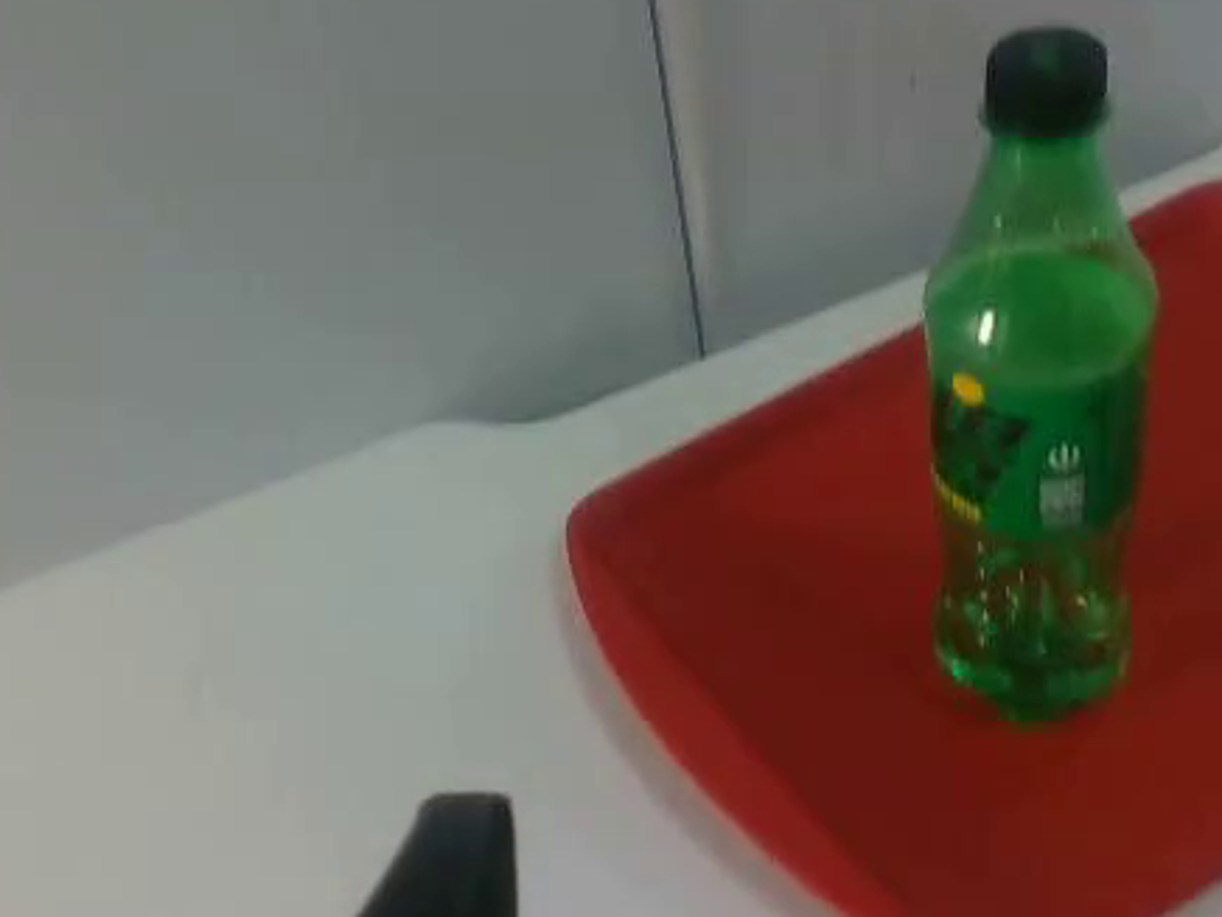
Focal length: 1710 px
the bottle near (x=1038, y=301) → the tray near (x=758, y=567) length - 20.6 cm.
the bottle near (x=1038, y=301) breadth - 5.6 cm.
